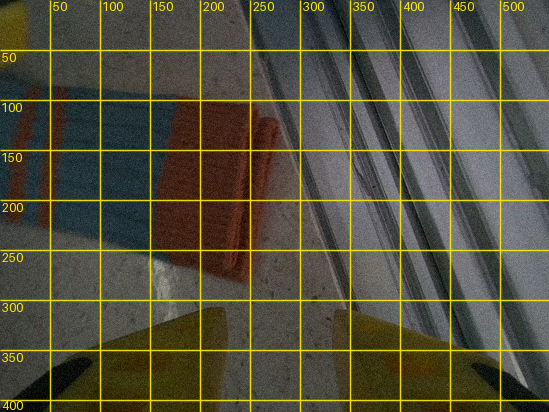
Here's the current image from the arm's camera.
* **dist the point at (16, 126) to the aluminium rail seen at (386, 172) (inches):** 7.6
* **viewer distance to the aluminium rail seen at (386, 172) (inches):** 6.3
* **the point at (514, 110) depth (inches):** 5.3
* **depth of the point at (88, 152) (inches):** 6.4
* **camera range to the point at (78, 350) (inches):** 6.7
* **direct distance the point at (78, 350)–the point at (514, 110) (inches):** 9.1
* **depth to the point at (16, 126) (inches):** 6.9
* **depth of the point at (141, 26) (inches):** 6.9
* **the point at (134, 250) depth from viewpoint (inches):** 6.5
